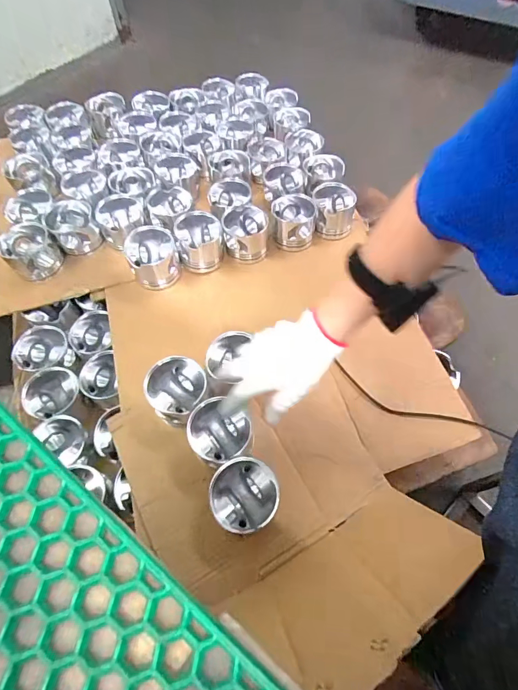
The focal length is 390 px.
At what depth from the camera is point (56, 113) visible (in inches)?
35.13

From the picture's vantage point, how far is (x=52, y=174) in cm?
82.2

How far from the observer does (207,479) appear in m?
0.58

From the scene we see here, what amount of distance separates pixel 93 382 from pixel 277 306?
14.62 inches

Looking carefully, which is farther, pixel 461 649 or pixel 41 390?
pixel 41 390

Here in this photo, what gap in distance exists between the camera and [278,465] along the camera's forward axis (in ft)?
1.92

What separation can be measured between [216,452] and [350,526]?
0.689ft

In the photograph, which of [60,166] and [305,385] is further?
[60,166]

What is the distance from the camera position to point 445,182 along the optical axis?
0.868ft

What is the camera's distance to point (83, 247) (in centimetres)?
76.3

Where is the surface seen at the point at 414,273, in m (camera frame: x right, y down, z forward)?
(0.146, -0.067, 0.352)

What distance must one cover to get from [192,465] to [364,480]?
258mm

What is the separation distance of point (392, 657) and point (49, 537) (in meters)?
0.33

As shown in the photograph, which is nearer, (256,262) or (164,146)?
(256,262)

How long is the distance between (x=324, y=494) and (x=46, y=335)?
55.7 centimetres

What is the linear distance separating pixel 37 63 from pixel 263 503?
6.187 feet

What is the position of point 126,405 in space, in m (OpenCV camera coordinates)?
(-0.208, 0.095, 0.635)

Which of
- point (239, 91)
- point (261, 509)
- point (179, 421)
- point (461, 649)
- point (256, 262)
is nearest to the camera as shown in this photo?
point (461, 649)

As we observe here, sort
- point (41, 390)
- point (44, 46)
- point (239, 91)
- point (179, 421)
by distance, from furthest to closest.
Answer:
1. point (44, 46)
2. point (239, 91)
3. point (41, 390)
4. point (179, 421)

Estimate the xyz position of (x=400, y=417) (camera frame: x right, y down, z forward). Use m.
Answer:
(0.232, 0.118, 0.621)

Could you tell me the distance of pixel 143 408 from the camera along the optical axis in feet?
2.08

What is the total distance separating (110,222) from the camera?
28.89 inches

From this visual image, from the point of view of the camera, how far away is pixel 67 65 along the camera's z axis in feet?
5.19
